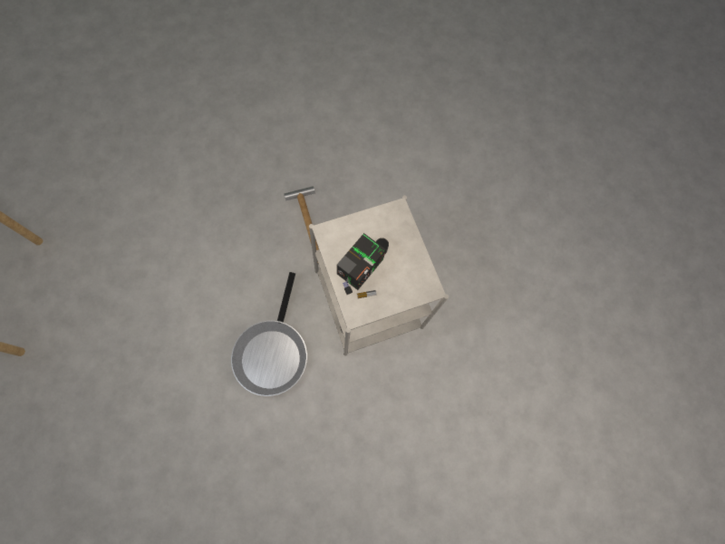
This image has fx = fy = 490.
* **depth reading for the hammer at pixel 303,205:** 6 feet
* **the box at pixel 361,261 depth (from camera):** 4 feet
* **line length the pan at pixel 270,354 to the box at pixel 361,261:** 2 feet
* **the pan at pixel 270,354 depth (from camera):** 5 feet
